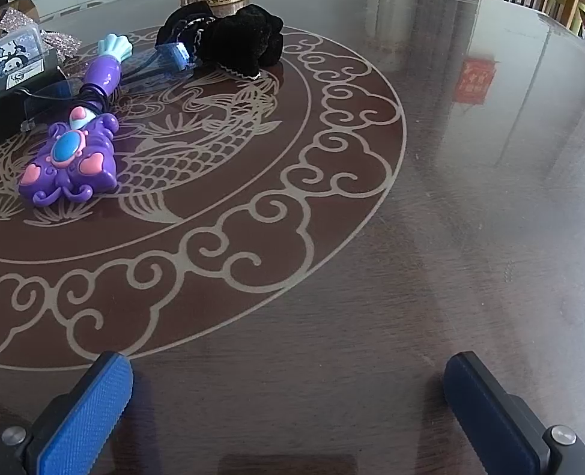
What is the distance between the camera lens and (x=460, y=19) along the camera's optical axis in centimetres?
37.0

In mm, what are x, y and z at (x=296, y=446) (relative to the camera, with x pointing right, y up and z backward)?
(2, -67, -106)

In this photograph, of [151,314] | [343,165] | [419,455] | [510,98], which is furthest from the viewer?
[510,98]

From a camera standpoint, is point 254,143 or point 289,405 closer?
point 289,405

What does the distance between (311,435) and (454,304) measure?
76mm

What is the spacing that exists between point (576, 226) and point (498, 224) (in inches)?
2.35

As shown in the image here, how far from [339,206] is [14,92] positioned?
0.249m

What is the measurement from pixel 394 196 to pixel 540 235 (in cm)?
8.2

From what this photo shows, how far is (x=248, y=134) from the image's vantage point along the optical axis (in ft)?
0.666

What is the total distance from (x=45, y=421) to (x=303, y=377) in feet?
0.275

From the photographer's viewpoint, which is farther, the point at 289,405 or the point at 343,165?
the point at 343,165

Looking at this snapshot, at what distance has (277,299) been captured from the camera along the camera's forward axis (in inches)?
5.52

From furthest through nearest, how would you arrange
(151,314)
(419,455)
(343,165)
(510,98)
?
(510,98) > (343,165) > (151,314) > (419,455)

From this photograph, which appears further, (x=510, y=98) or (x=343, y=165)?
(x=510, y=98)

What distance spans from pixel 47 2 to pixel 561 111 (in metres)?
3.174

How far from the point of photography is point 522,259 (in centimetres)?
15.2

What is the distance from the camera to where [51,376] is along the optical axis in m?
0.116

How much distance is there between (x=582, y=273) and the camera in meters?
0.146

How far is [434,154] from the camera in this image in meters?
0.195

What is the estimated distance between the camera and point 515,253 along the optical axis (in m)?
0.154

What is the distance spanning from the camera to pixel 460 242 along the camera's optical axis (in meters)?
0.157

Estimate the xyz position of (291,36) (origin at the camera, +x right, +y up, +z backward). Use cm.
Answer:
(0.0, 17.8, -29.5)

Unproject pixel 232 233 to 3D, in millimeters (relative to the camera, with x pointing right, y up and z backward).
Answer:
(-26, 2, -160)
